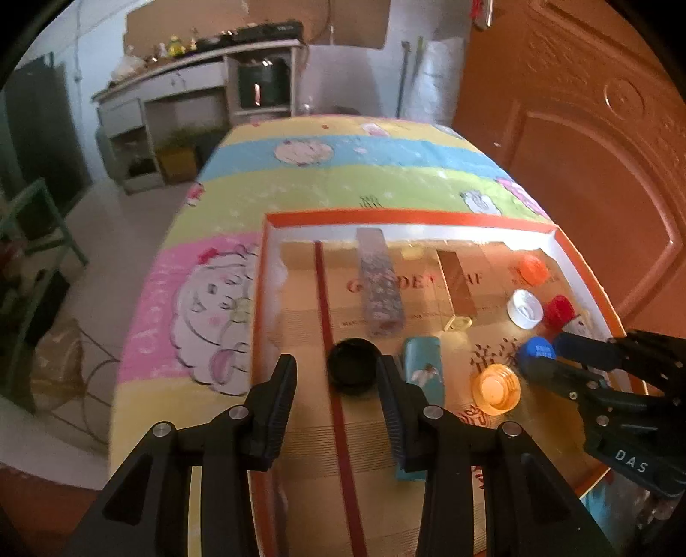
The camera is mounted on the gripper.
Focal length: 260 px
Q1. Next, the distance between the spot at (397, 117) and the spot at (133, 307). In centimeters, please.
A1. Straight line: 189.7 cm.

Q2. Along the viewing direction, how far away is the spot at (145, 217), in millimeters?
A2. Roughly 1107 mm.

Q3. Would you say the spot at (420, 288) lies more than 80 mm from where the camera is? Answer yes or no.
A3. Yes

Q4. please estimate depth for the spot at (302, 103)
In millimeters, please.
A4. It's about 1395 mm away.

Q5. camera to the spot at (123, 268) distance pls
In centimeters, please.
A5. Approximately 88.4 cm.

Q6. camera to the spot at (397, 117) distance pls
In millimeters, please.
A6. Close to 1521 mm.

